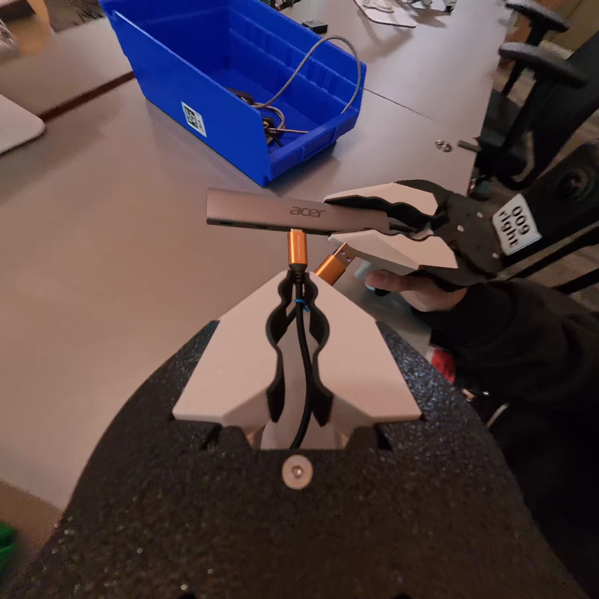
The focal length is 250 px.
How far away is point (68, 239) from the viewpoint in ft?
0.908

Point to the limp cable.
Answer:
(306,356)

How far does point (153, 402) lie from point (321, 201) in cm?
35.1

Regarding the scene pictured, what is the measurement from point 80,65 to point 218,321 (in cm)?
60.0

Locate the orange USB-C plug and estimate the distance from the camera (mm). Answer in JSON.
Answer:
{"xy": [296, 248], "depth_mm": 149}

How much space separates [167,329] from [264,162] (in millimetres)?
227

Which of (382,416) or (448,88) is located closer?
(382,416)

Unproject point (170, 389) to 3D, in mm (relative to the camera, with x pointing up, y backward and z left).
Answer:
(-25, -70, 36)

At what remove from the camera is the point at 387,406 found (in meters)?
0.067

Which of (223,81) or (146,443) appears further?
(223,81)

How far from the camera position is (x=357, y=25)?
27.28 inches

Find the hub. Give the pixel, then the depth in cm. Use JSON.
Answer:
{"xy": [275, 212], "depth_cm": 15.2}

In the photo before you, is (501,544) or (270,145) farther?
(270,145)

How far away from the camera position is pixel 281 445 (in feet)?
0.731

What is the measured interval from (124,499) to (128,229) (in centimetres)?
32.1

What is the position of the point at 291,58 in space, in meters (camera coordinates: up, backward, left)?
(0.388, -0.404, 0.012)

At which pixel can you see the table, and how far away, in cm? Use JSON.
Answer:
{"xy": [113, 259], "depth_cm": 27.5}

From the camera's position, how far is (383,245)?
0.165m

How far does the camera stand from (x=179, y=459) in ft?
0.182

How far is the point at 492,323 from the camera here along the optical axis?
0.822 feet

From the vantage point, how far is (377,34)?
0.690 meters
